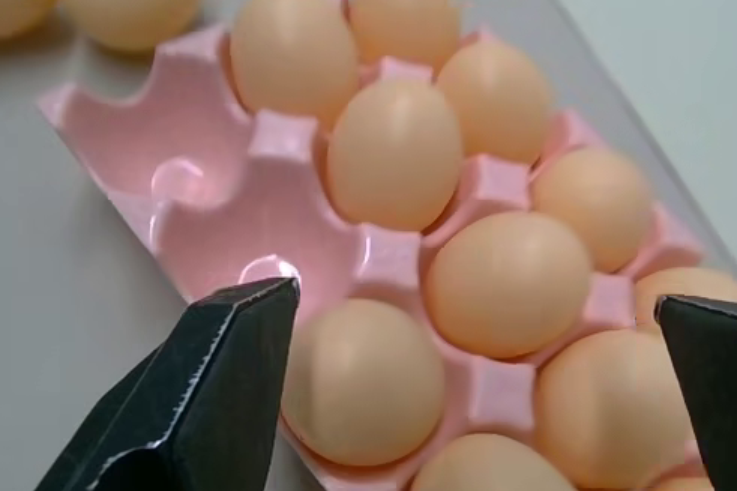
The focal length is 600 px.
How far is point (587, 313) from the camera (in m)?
0.16
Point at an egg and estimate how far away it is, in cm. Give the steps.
Location: (362, 382)
Opposite edges: (351, 466), (382, 302)
Size in pixels = √((382 - 351)² + (466 - 302)²) = 167 px
Actual size ≈ 3.6 cm
Depth = focal length · actual size / size in pixels = 600 · 3.6 / 167 = 12.9 cm
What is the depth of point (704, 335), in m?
0.09
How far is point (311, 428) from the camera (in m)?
0.13
